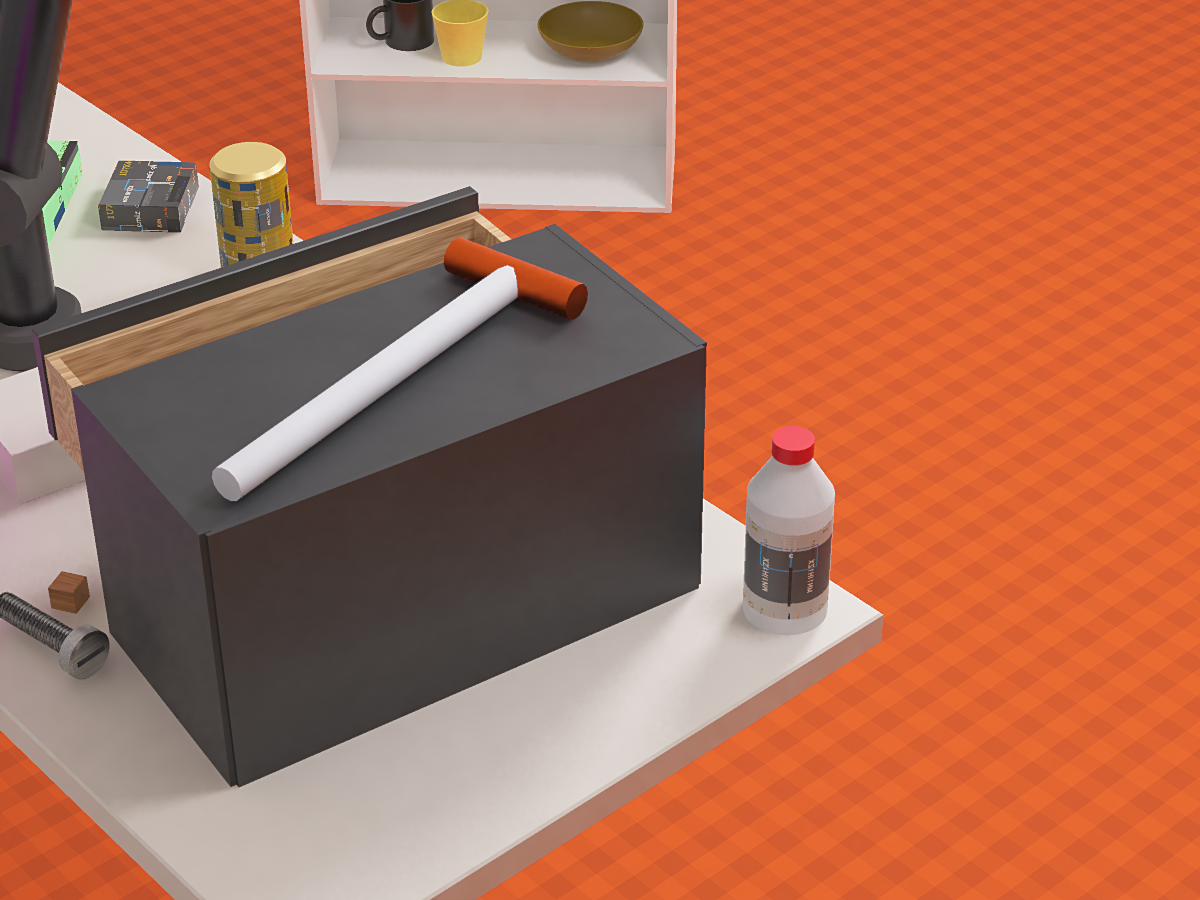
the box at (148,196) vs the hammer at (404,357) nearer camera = hammer
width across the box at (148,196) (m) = 0.08
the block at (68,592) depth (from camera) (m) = 1.82
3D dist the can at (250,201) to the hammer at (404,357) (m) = 0.50
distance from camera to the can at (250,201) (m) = 2.13
